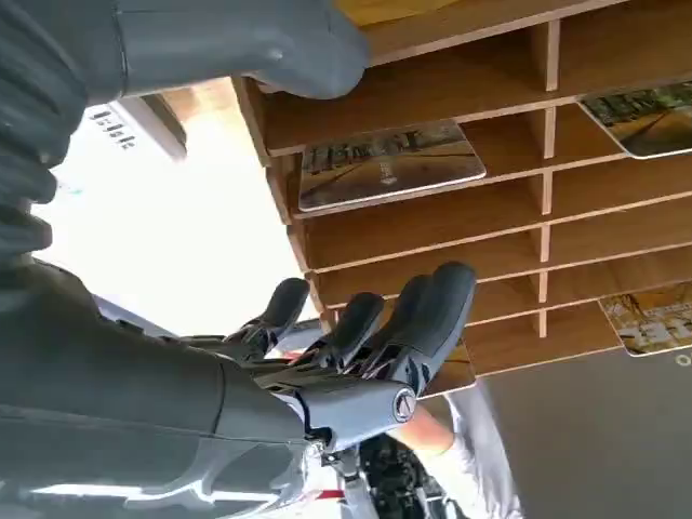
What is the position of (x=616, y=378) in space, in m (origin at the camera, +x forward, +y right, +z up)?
(0.352, 0.212, -0.094)

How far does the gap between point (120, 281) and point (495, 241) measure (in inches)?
12.14

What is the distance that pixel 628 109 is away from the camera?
141 millimetres

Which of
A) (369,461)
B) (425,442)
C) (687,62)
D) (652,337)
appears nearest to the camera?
(687,62)

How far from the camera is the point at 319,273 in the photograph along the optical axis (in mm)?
209

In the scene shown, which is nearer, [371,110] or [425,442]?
[371,110]

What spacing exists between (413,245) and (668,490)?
264 millimetres

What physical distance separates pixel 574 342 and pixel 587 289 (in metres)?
0.033

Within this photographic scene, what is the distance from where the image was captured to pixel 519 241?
20.3cm

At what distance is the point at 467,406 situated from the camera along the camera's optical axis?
3.453ft

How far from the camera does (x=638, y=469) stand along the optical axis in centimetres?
30.6

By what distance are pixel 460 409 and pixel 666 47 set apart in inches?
39.84

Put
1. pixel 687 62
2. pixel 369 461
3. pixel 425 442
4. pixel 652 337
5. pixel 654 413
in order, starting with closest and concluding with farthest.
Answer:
pixel 687 62, pixel 652 337, pixel 654 413, pixel 425 442, pixel 369 461

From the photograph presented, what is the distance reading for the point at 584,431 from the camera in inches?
13.10

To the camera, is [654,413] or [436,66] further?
[654,413]

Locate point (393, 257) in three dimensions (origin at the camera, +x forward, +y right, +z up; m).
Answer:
(0.192, 0.020, 0.001)

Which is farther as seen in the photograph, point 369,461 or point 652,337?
point 369,461

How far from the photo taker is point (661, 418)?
1.062ft

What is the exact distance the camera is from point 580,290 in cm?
21.2

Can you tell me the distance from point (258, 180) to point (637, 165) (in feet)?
0.693

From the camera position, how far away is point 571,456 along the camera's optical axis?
32.3 centimetres

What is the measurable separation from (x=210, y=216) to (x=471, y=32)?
0.236 metres

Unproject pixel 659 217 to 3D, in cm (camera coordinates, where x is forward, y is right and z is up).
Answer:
(19.5, 13.6, 1.8)
